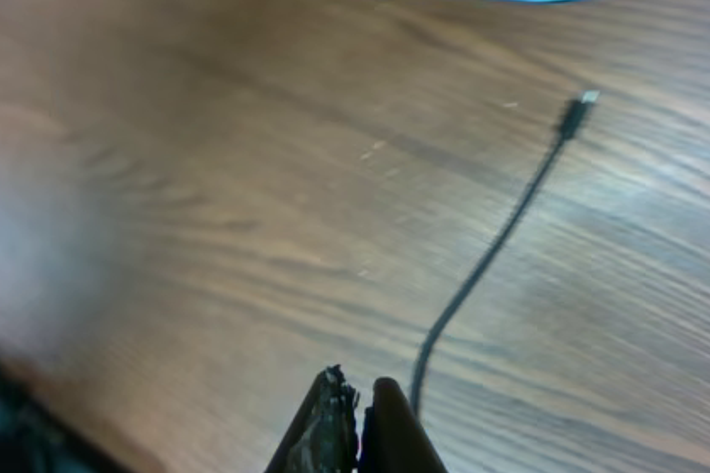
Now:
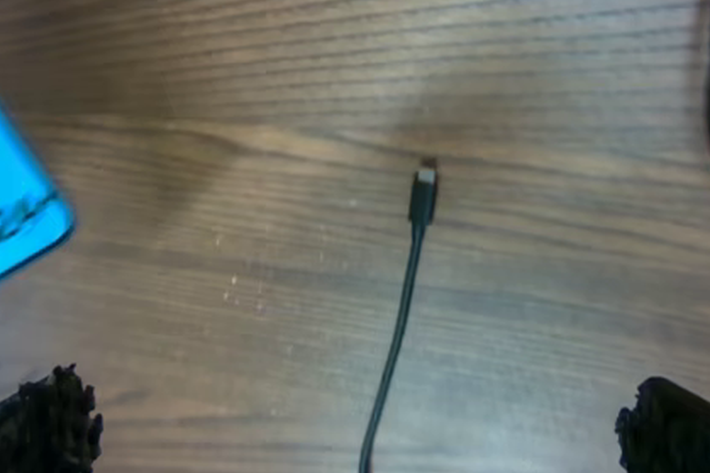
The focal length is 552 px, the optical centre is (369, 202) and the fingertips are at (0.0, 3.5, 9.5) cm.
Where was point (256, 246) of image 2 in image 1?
[409, 121]
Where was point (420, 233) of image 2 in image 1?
[558, 144]
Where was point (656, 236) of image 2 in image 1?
out of view
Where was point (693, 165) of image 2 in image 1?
out of view
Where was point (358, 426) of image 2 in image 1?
[435, 307]
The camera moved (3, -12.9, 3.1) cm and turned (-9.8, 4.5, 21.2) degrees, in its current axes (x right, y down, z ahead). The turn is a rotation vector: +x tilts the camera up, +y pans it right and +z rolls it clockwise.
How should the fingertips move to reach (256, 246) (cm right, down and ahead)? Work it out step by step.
In image 1: (409, 121)
Lens distortion: small
Without the rotation = (409, 121) rotated by (9.8, -4.5, -21.2) degrees = (316, 22)
Parallax in y = 22 - 246 = -224 px
Pixels from centre = 22 - 202 = -180 px
Depth = (focal length × move down - pixels from centre × move ahead) / parallax = (552 × (-12.9) - (-180) × 3.1) / (-224) = (-7120.8 - (-558)) / (-224) = -6562.8 / (-224) = 29.3 cm
Right of the camera = (x - centre x) × depth / focal length = (256 - 369) × 29.3 / 552 = -6.0 cm
Down from the camera = (y - centre y) × depth / focal length = (246 - 202) × 29.3 / 552 = 2.3 cm
From the fingertips = (right, down, depth) - fingertips = (-6.0, 2.3, 29.3) - (0.0, 3.5, 9.5) = (-6.0, -1.2, 19.8) cm
Between the fingers? no
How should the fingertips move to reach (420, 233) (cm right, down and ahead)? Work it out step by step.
In image 1: (558, 144)
Lens distortion: small
Without the rotation = (558, 144) rotated by (9.8, -4.5, -21.2) degrees = (467, -9)
Parallax in y = -9 - 233 = -242 px
Pixels from centre = -9 - 202 = -211 px
Depth = (focal length × move down - pixels from centre × move ahead) / parallax = (552 × (-12.9) - (-211) × 3.1) / (-242) = (-7120.8 - (-654.1)) / (-242) = -6466.7 / (-242) = 26.7 cm
Right of the camera = (x - centre x) × depth / focal length = (420 - 369) × 26.7 / 552 = 2.5 cm
Down from the camera = (y - centre y) × depth / focal length = (233 - 202) × 26.7 / 552 = 1.5 cm
From the fingertips = (right, down, depth) - fingertips = (2.5, 1.5, 26.7) - (0.0, 3.5, 9.5) = (2.5, -2.0, 17.2) cm
Between the fingers? no
